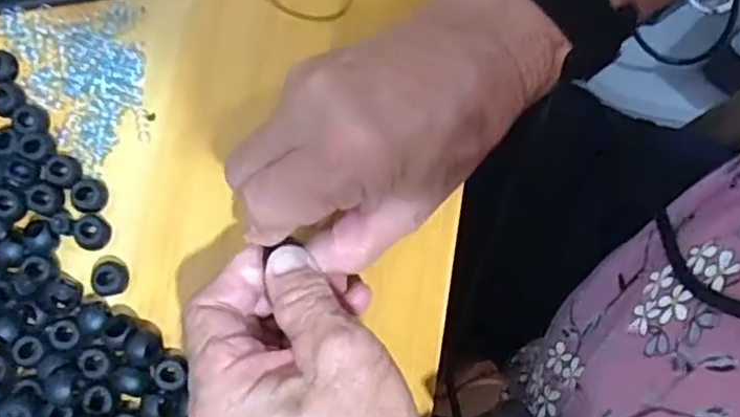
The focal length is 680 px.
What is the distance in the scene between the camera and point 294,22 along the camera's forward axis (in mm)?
366

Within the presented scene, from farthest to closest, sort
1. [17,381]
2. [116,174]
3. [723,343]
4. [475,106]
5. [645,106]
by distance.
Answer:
1. [645,106]
2. [116,174]
3. [17,381]
4. [475,106]
5. [723,343]

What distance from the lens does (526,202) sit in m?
0.47

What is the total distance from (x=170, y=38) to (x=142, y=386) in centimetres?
18.1

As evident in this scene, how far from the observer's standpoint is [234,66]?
1.187ft

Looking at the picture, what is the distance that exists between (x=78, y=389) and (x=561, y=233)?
31.5 centimetres

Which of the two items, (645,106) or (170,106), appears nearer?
(170,106)

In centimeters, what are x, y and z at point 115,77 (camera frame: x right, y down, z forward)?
(-13.1, -6.7, 34.8)

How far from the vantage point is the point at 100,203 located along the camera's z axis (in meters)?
0.34

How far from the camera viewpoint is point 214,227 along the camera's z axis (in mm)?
338

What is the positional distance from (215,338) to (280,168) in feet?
0.23

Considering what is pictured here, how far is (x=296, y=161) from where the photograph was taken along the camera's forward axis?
25.5 centimetres

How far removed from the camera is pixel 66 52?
0.36 m

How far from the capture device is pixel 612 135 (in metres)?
0.43

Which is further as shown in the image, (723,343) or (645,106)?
(645,106)

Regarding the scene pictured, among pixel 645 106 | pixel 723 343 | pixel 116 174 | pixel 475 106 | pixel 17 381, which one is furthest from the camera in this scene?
pixel 645 106

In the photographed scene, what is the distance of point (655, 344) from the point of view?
26.5cm

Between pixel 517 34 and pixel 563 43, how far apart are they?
0.72 inches

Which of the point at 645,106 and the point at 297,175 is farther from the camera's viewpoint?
the point at 645,106

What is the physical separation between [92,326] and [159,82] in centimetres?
13.0

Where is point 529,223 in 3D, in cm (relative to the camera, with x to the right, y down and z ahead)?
(10.9, 1.1, 47.0)

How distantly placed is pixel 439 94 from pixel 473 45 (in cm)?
3.0

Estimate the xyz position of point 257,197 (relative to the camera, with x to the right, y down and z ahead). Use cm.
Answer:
(-4.4, -0.4, 26.2)
